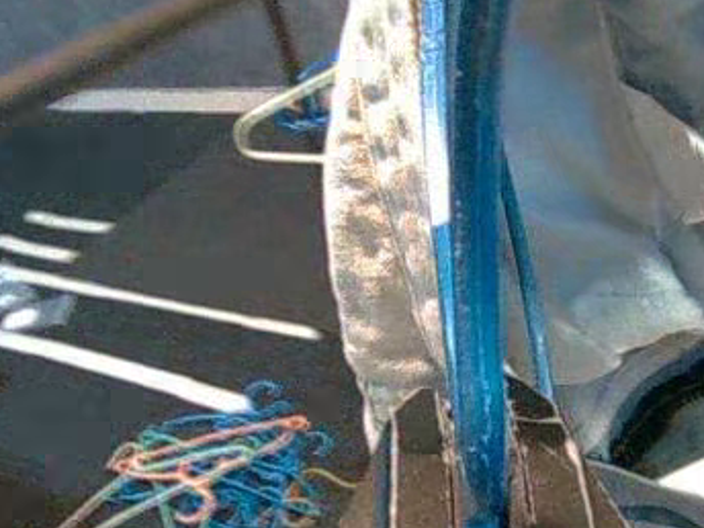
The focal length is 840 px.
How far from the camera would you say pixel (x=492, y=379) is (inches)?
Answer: 2.7 in
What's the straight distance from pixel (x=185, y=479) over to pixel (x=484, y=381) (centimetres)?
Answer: 129.5 cm
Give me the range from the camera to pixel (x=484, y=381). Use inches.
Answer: 2.7 in
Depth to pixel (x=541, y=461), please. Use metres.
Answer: 0.081 m
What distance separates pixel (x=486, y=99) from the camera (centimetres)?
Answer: 6.6 cm
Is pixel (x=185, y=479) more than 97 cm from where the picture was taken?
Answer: yes
